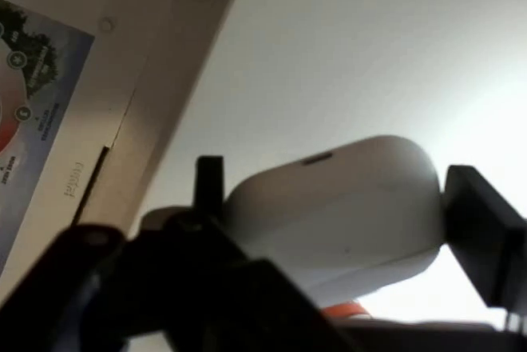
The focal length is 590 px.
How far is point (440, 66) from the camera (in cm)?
28.9
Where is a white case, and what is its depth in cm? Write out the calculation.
Location: (336, 214)
Edges: (314, 154), (360, 296)
Span in the image = √((360 - 314)² + (296 - 154)²) = 149 px
Physical span ≈ 4.1 cm
Depth = focal length × physical span / span in the image = 590 × 4.1 / 149 = 16.2 cm
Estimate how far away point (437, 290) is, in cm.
36.8
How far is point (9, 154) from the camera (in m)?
0.411
